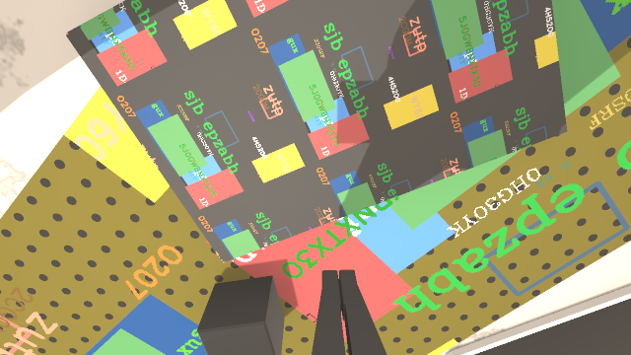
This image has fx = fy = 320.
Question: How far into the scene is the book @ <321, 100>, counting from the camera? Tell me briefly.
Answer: The distance between the lens and the book @ <321, 100> is 14.1 cm.

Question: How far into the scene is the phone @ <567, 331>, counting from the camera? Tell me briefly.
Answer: The distance between the lens and the phone @ <567, 331> is 21.2 cm.

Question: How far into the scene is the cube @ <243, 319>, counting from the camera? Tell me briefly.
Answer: The distance between the lens and the cube @ <243, 319> is 16.7 cm.

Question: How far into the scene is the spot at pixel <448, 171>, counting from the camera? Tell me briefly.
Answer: The distance between the lens and the spot at pixel <448, 171> is 15.6 cm.

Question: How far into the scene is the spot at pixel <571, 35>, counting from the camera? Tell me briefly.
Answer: The distance between the lens and the spot at pixel <571, 35> is 14.4 cm.

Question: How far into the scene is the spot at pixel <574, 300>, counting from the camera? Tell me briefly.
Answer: The distance between the lens and the spot at pixel <574, 300> is 21.2 cm.

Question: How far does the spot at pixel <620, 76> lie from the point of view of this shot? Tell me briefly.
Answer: The camera is separated from the spot at pixel <620, 76> by 15.1 cm.

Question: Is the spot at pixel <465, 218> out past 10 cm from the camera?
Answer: yes

